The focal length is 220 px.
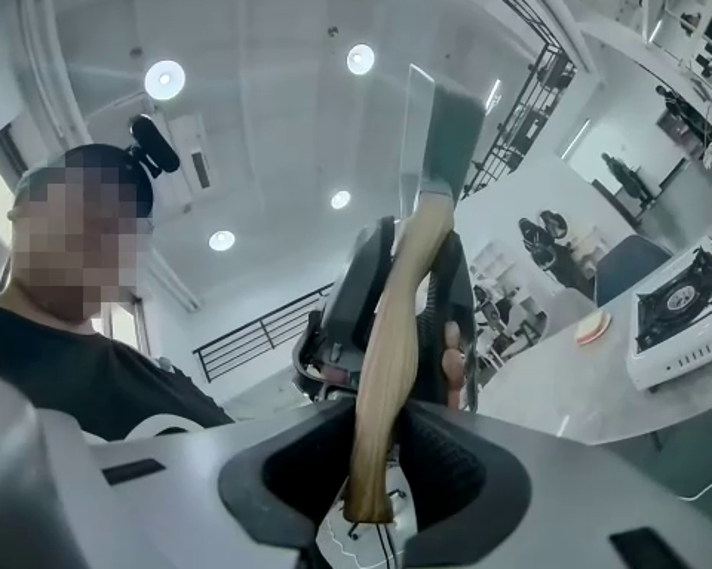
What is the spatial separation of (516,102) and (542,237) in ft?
11.664

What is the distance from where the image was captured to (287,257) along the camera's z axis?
5.315 metres

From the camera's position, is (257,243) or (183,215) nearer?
(183,215)

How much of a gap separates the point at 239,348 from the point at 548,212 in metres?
6.101

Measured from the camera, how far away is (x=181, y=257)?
3786 millimetres

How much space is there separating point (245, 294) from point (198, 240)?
1.487 metres

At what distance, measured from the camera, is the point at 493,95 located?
3.575m

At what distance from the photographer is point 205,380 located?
12.180 ft

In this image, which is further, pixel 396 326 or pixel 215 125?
pixel 215 125

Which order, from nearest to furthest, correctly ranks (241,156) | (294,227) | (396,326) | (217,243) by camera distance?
1. (396,326)
2. (241,156)
3. (217,243)
4. (294,227)

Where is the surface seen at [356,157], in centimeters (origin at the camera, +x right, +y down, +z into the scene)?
(-1.8, -267.7, 437.7)

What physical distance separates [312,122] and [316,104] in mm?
316

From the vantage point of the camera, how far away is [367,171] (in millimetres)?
4742

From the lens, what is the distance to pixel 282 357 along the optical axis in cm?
405.1

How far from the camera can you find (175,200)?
3.095m

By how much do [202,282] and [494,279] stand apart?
19.566 ft

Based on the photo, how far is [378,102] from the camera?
11.980 feet

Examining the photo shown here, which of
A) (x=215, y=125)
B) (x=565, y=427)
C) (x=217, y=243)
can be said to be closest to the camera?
(x=565, y=427)

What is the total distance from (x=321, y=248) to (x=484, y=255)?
3750 millimetres

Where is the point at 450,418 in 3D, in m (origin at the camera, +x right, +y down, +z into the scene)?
(0.036, 0.053, 0.076)

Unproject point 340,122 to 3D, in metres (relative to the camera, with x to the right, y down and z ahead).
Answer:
(-0.336, -3.007, 3.647)

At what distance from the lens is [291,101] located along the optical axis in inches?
117.52

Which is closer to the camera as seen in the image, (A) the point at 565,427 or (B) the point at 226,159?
(A) the point at 565,427
